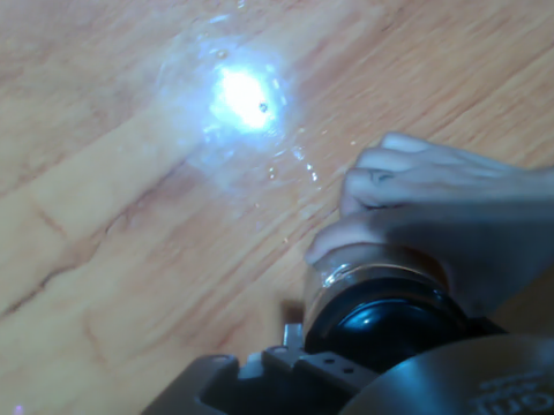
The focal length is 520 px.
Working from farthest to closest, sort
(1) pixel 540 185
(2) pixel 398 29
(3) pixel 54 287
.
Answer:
1. (3) pixel 54 287
2. (2) pixel 398 29
3. (1) pixel 540 185

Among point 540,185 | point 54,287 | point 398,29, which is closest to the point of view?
point 540,185

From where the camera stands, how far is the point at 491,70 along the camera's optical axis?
28.3cm

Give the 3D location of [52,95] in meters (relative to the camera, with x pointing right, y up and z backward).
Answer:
(-0.124, 0.062, -0.296)

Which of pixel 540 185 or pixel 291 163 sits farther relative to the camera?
pixel 291 163

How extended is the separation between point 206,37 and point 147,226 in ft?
0.363

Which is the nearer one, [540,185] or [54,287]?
[540,185]

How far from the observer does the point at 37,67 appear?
295 mm

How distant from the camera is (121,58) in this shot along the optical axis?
29.2 cm

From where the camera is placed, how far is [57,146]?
0.299 meters

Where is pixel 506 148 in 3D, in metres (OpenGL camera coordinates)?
(0.127, 0.033, -0.286)

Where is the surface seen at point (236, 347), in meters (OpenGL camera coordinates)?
(-0.024, -0.082, -0.306)

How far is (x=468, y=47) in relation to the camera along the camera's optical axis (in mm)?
282

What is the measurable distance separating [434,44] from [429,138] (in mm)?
51

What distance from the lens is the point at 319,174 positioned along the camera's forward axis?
0.961 ft

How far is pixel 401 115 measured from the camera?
0.288 metres

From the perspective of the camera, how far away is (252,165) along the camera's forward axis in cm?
29.4

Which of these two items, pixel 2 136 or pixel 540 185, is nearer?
pixel 540 185

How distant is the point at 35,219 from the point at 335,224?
0.559 ft

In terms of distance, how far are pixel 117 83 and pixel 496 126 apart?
211 mm

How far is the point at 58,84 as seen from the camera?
296mm

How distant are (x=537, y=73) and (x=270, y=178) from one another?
0.157 meters

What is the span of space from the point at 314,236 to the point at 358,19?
0.122m
